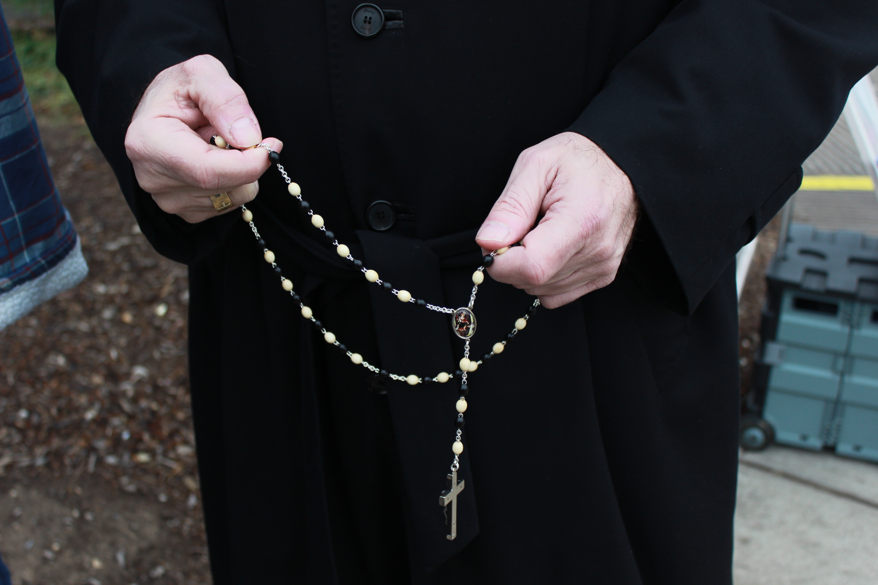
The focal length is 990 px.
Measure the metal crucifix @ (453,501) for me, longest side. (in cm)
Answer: 4
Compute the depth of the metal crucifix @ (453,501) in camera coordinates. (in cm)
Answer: 58
